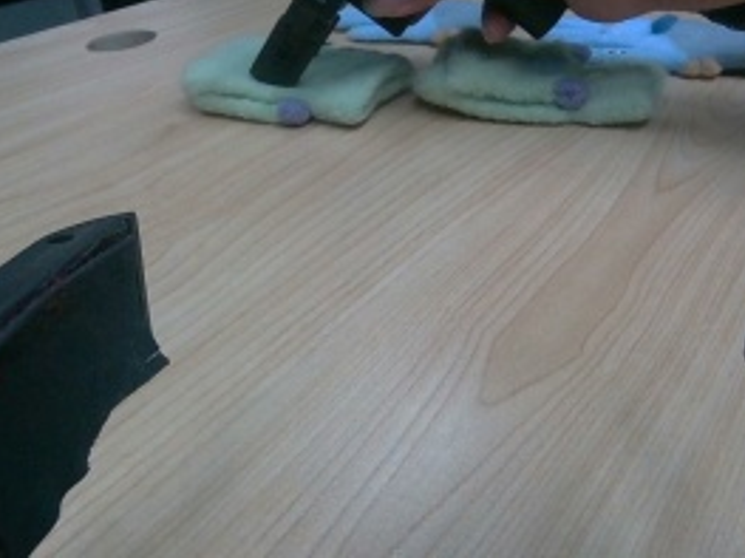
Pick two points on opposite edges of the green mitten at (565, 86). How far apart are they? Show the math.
Real size ≈ 11.0 cm
Edges: (425, 68), (655, 98)
Apparent size = √((655 − 425)² + (98 − 68)²) = 232 px
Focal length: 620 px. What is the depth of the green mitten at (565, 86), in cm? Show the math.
Distance = focal length × real size ÷ apparent size = 620 × 11.0 ÷ 232 = 29.4 cm
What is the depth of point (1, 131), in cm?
32.6
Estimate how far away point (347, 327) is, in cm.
18.8
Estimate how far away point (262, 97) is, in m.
0.31
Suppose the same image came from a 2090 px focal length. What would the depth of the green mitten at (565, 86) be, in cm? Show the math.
Distance = focal length × real size ÷ apparent size = 2090 × 11.0 ÷ 232 = 99.1 cm
